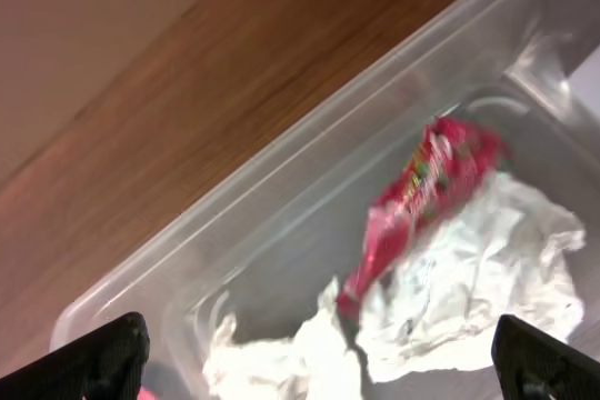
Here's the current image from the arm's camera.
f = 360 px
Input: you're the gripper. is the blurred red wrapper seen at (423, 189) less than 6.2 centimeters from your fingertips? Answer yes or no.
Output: No.
